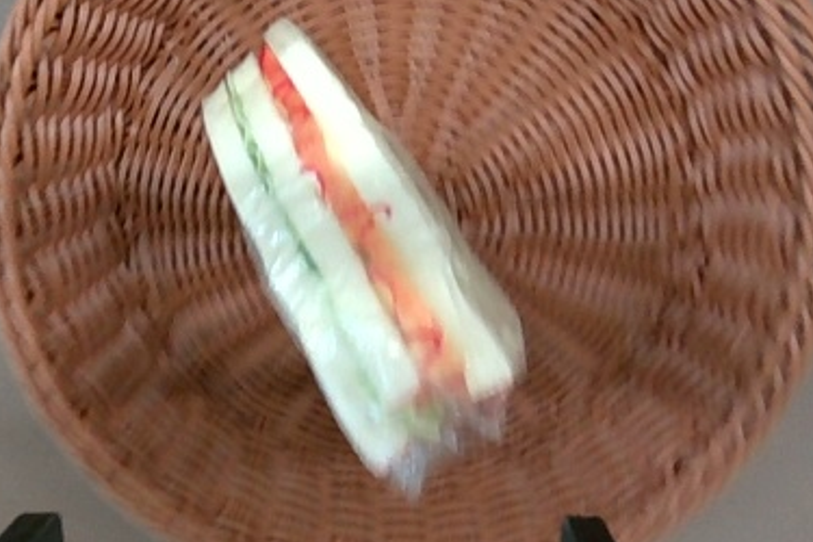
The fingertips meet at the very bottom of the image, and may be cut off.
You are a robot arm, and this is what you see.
### How far ahead of the fingertips, along the gripper's axis, is the basket seen at (699, 76)?
5.9 inches.

### Homework: in the wrist camera image, how far above or below the gripper axis is the basket seen at (699, 76)?
Up 3.7 inches.

### For alignment with the basket seen at (699, 76), what lateral step should the arm take?
Right 4.9 inches.

